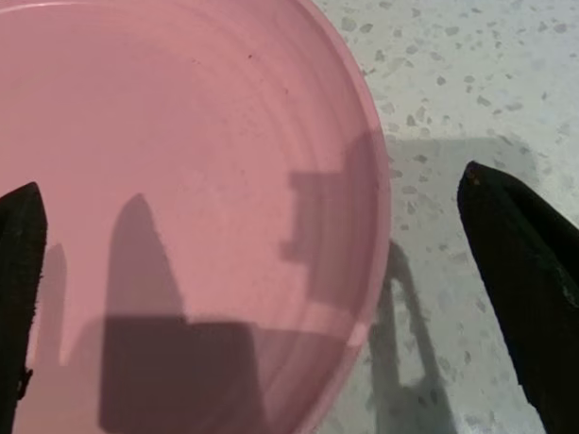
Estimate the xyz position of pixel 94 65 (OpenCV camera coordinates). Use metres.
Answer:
(-0.060, -0.047, 0.183)

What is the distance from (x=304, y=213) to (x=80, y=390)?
7.5 centimetres

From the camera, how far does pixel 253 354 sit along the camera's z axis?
0.509 feet

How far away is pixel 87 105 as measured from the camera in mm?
181

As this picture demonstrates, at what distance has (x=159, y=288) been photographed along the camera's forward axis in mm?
164

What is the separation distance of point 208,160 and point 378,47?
0.209ft

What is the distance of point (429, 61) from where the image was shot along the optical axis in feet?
0.636

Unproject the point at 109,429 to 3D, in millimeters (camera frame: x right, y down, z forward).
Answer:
(-46, 54, 150)

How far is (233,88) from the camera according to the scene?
0.179m

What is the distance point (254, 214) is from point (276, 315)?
29mm

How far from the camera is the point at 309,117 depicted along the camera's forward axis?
169mm

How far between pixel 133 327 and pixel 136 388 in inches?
0.63

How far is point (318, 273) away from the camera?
15.9 centimetres

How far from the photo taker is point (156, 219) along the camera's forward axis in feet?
0.560

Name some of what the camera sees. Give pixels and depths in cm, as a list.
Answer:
- speckled tabletop (578,24): 19.8 cm
